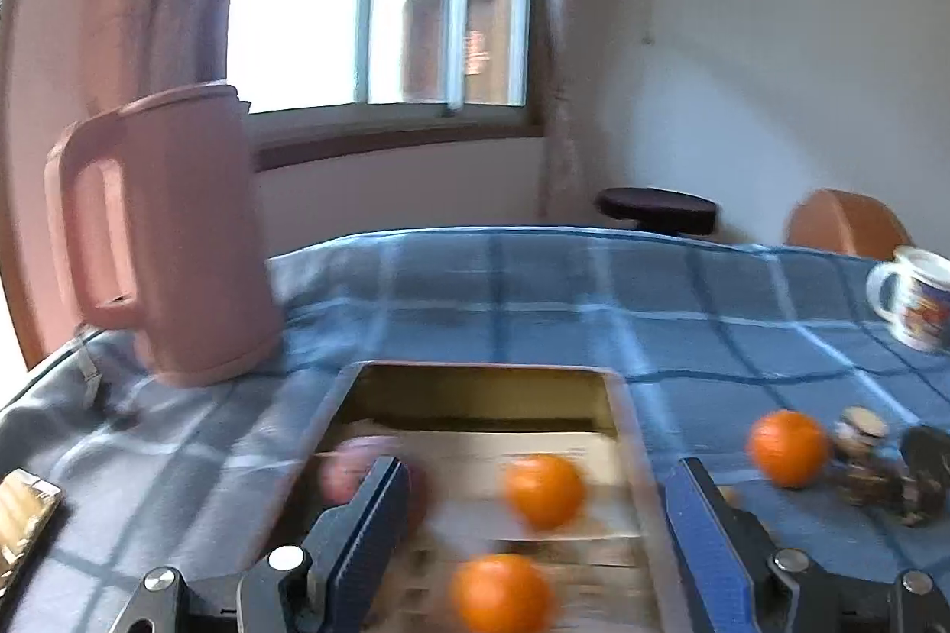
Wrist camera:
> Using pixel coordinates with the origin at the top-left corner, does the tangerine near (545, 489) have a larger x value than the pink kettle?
Yes
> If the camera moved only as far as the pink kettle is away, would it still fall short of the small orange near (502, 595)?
No
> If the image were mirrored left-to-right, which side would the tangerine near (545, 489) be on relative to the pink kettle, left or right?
Left
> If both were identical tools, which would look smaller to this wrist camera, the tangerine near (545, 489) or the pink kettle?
The pink kettle
